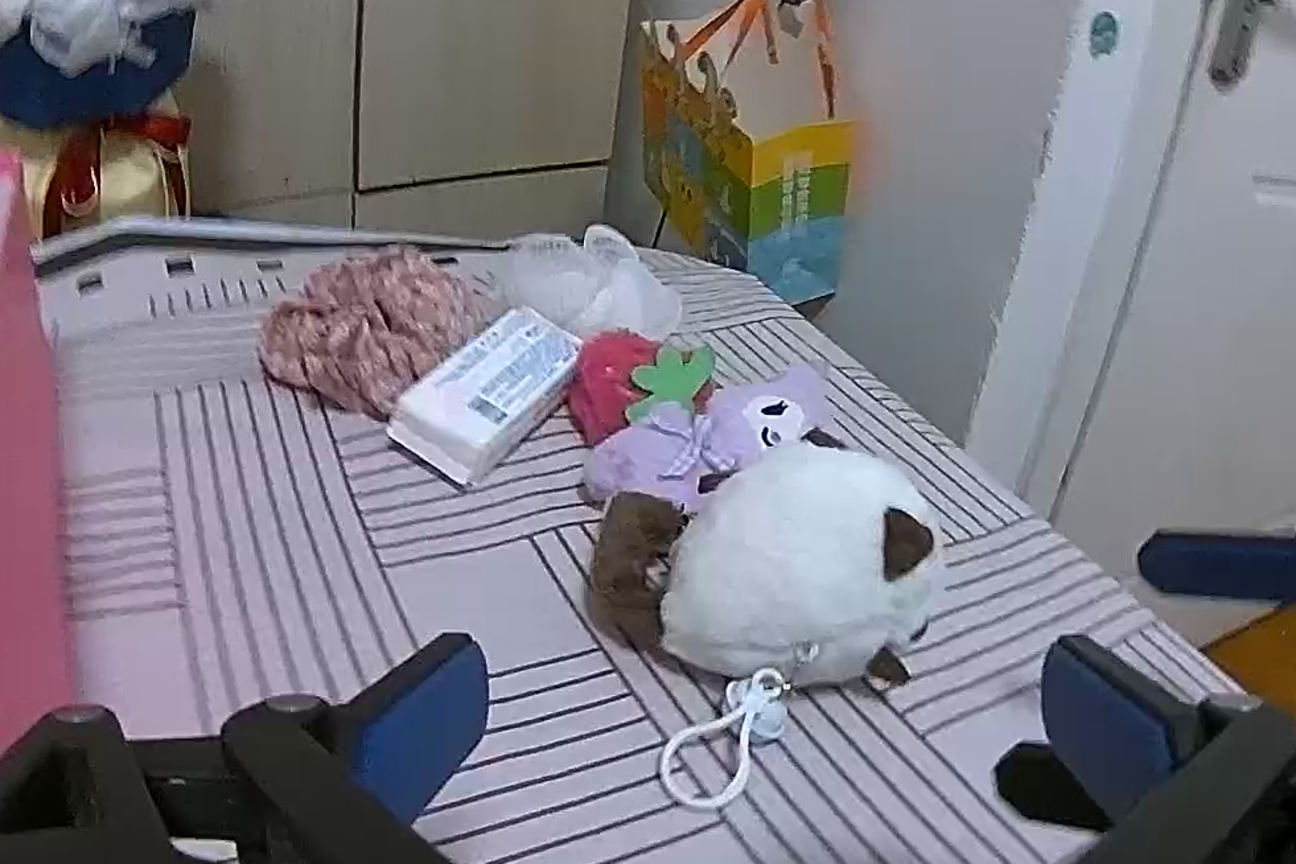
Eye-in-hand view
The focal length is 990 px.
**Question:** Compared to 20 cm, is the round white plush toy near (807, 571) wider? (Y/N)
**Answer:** N

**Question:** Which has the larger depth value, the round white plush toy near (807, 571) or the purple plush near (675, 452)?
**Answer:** the purple plush

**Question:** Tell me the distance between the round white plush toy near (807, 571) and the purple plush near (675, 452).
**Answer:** 3.9 in

